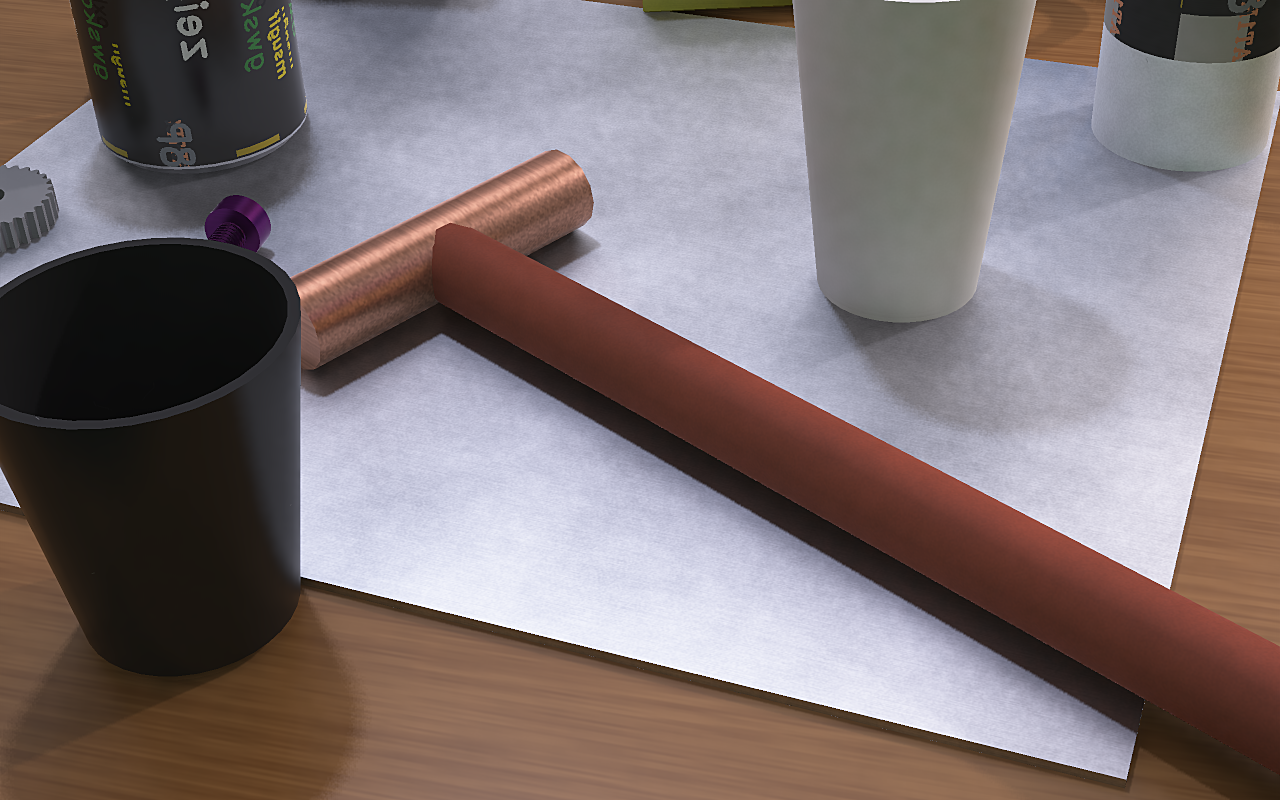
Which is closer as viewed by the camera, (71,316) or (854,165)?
(71,316)

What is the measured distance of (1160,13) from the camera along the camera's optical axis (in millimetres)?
599

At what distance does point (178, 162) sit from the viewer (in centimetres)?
64.0

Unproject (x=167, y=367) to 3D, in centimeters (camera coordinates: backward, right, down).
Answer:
(-46.2, -11.8, -0.8)

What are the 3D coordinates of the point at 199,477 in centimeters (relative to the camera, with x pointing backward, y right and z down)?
(-40.5, -9.6, 1.7)

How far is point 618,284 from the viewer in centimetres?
58.0

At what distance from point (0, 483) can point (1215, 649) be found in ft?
1.049

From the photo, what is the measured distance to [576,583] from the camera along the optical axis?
18.41 inches

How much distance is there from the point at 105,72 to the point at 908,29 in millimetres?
287

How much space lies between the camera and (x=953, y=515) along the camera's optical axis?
44.7cm

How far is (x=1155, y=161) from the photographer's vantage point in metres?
0.628

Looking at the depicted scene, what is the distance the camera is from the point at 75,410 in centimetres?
45.5

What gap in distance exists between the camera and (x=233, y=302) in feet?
1.475

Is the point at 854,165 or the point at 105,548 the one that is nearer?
the point at 105,548

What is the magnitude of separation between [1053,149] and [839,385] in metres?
0.161

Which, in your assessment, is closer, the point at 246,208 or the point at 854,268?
the point at 854,268

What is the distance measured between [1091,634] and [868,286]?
6.33 inches
